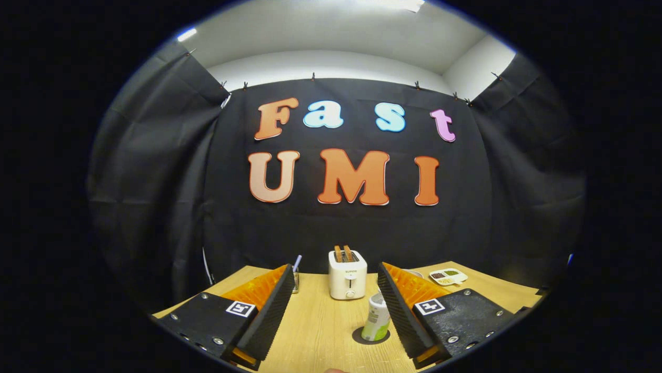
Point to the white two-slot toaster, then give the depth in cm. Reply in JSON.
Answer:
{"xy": [347, 275], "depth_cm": 44.8}

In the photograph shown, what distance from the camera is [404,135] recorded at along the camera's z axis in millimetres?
852

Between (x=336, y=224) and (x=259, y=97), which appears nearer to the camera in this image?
(x=336, y=224)

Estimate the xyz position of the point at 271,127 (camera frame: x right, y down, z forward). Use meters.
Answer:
(-0.333, -0.380, 0.881)

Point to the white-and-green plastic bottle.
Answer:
(376, 318)

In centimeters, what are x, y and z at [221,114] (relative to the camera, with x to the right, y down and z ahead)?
(-75.9, -58.4, 91.8)

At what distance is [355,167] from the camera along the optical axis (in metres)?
0.793

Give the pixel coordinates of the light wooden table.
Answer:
[317,335]

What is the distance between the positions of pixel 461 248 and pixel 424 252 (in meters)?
0.285

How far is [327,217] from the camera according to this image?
2.483ft

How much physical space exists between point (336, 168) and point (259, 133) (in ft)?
1.669

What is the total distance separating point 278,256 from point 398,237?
23.30 inches

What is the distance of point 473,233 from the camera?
74.4 centimetres

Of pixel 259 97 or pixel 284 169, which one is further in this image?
pixel 259 97

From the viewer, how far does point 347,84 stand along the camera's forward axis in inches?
38.72

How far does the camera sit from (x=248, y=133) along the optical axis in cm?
88.2

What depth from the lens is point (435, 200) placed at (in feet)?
2.568

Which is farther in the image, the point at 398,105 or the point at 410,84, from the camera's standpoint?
the point at 410,84

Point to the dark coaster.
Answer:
(358,336)

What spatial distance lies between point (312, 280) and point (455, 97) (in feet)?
6.020

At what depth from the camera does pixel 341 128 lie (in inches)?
33.66
